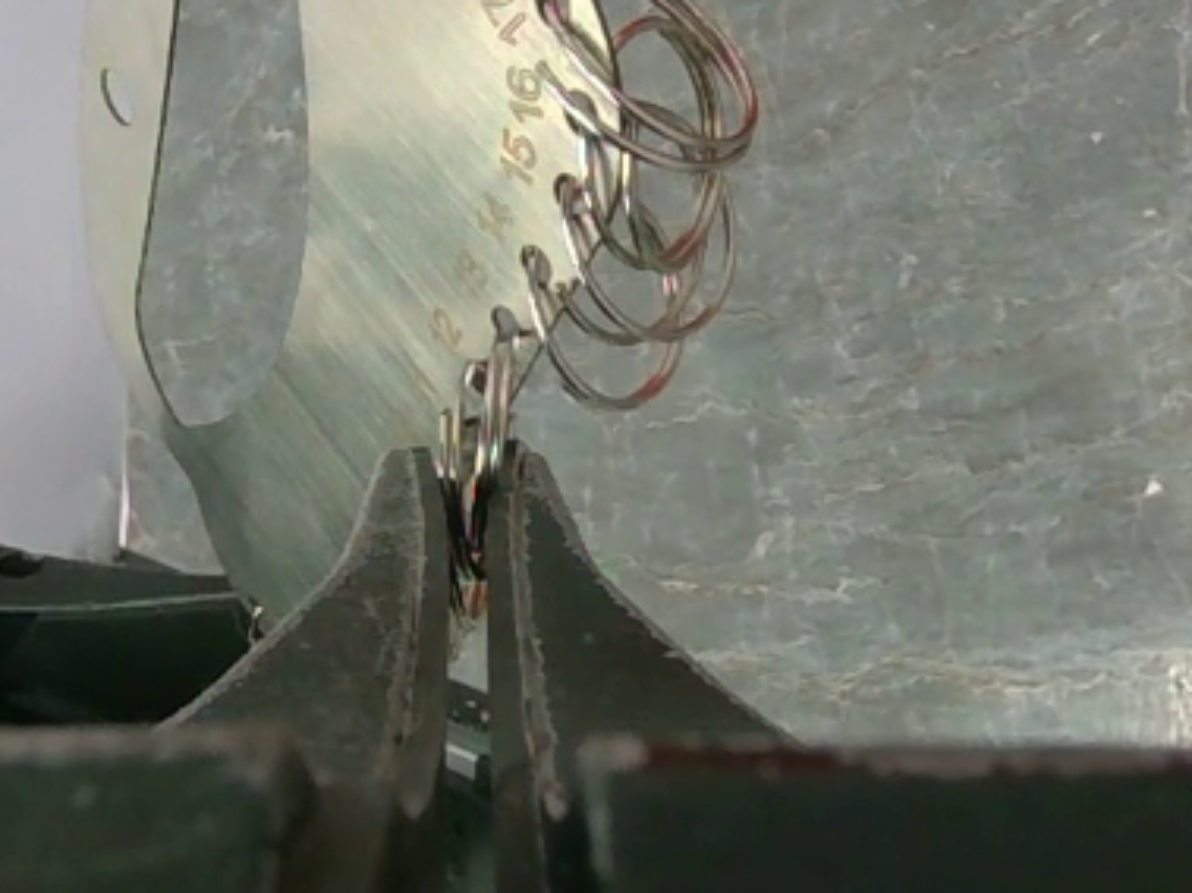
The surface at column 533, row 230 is 0.289 m above the table.
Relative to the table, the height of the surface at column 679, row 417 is 0.000 m.
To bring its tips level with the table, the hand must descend 0.276 m.
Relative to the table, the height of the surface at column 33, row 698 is 0.259 m.
